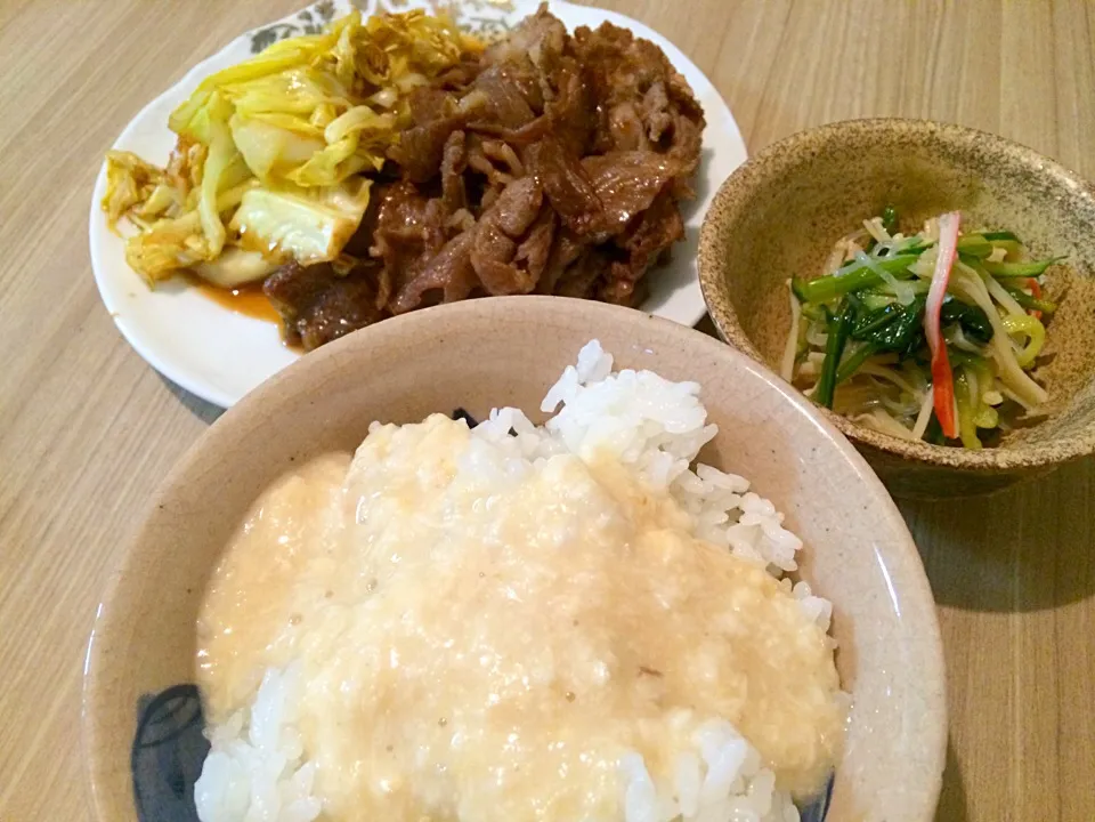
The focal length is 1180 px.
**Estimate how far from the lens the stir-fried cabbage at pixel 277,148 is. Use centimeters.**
~40.7 centimeters.

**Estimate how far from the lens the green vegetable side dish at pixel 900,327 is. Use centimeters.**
~33.5 centimeters.

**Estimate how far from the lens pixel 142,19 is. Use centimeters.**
~49.3 centimeters.

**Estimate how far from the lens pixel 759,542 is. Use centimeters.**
~27.7 centimeters.

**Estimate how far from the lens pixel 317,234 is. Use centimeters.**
~39.1 centimeters.

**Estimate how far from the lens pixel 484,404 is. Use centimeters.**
~29.9 centimeters.

